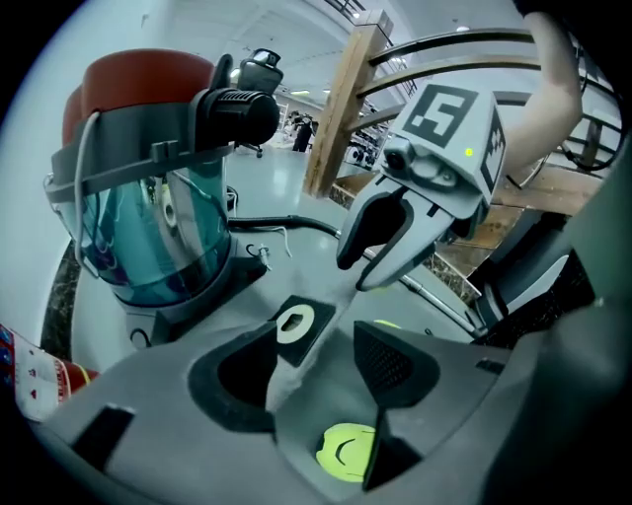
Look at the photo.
Operator: How far off is point (365, 282) from whoever took this picture?
A. 6.8 cm
B. 13.1 cm
C. 3.5 cm
Robot: B
Operator: Are the camera and point (335, 197) separated by more than 170 cm?
A. Yes
B. No
Robot: B
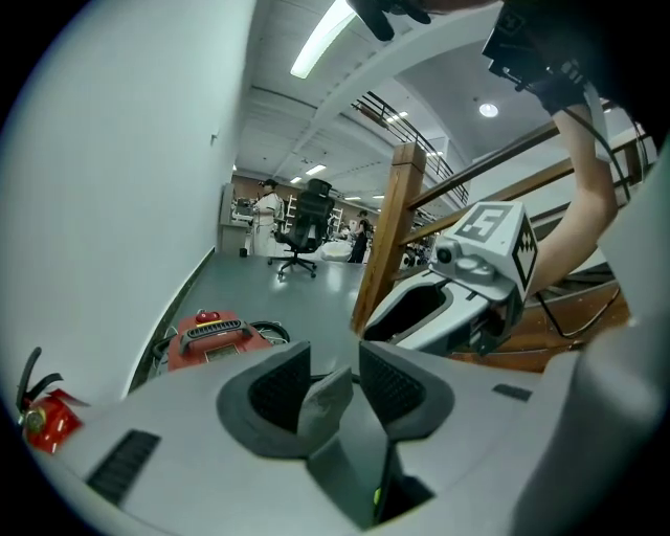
Operator: How far off is point (384, 202) from whoever took this picture?
A. 90.2 cm
B. 60.3 cm
C. 40.3 cm
D. 26.9 cm
Robot: A
Operator: Are the camera and point (308, 348) separated by more than 16 cm?
A. No
B. Yes
Robot: A
